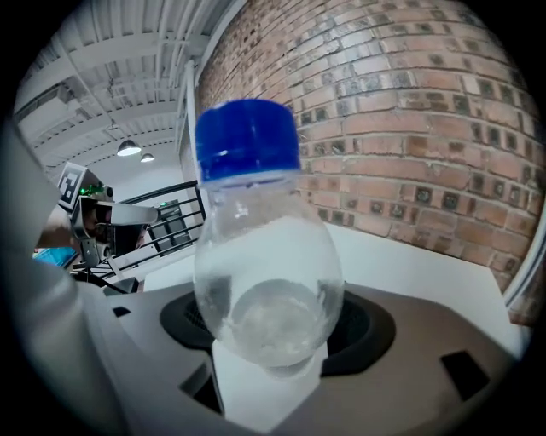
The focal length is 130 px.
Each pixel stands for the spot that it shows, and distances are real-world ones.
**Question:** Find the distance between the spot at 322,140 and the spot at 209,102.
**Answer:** Close to 144.9 cm.

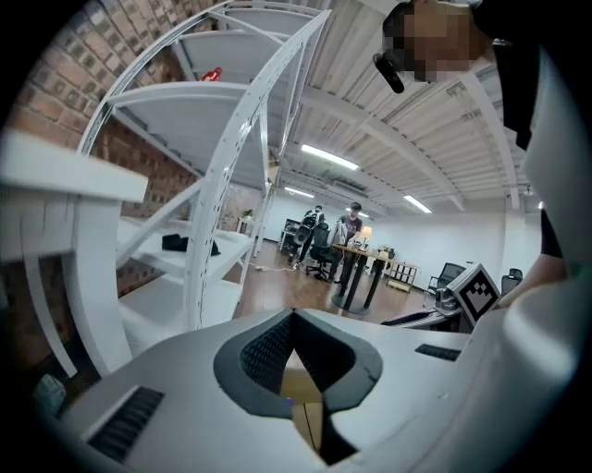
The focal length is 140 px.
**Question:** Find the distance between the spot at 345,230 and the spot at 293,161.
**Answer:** Close to 301.4 cm.

